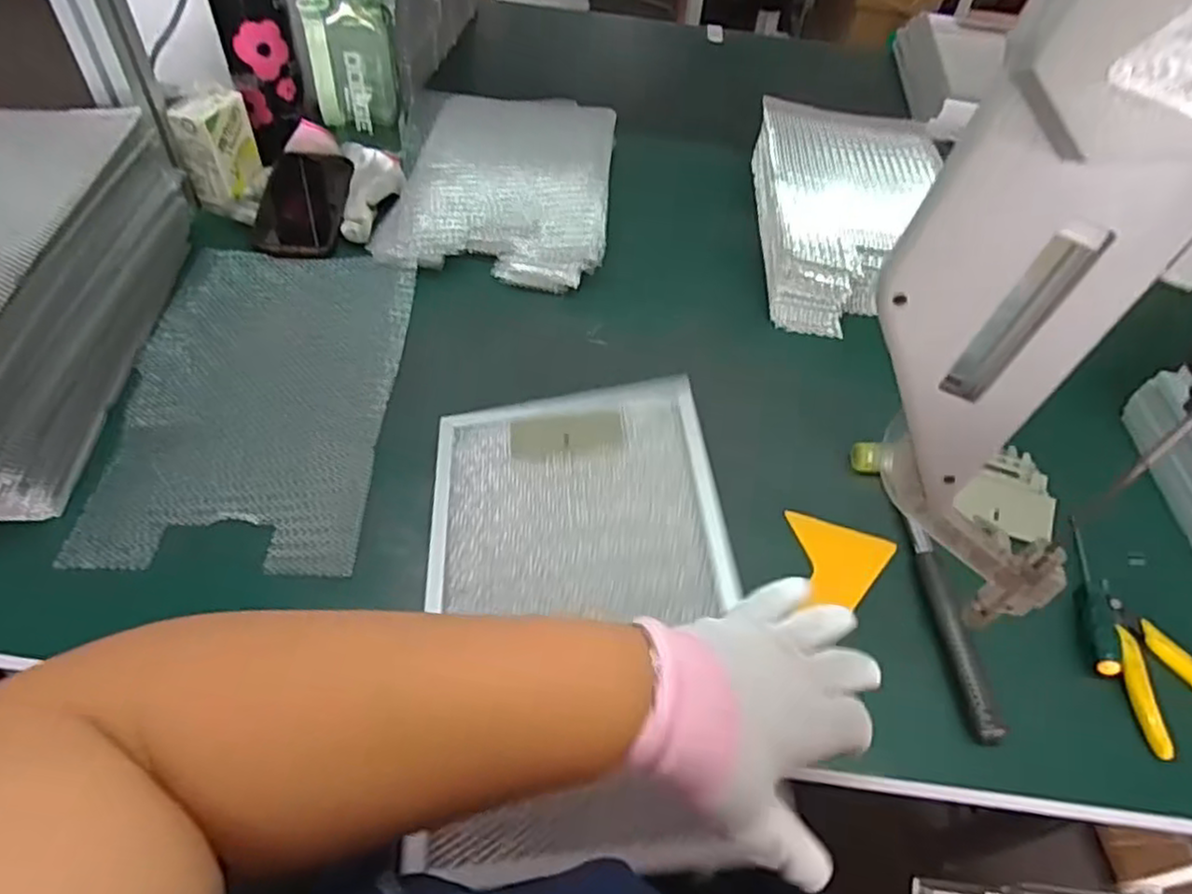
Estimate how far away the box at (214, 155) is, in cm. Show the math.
Edges: (199, 94), (236, 200)
True size ≈ 11.5 cm
Apparent size = √((236 - 199)² + (200 - 94)²) = 112 px
Focal length ≈ 700 px
Distance = focal length × true size / apparent size = 700 × 11.5 / 112 = 71.9 cm
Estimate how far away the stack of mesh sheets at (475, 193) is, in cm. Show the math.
Edges: (367, 245), (606, 245)
True size ≈ 26.5 cm
Apparent size = 606 - 367 = 239 px
Distance = focal length × true size / apparent size = 700 × 26.5 / 239 = 77.6 cm
